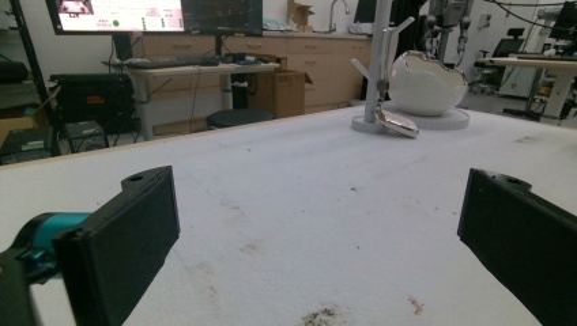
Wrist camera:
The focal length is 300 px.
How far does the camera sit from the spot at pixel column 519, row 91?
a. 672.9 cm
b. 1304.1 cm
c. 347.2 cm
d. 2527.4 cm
c
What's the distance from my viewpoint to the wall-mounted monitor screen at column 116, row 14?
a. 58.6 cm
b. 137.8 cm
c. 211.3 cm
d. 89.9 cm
b
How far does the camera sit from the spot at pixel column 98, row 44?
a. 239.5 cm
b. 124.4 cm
a
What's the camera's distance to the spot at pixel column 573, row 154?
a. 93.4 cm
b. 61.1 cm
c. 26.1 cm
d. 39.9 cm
d
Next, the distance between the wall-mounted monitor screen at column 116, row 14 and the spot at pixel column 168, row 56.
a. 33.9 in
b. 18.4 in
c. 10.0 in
a
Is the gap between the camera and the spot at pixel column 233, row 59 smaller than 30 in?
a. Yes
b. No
b
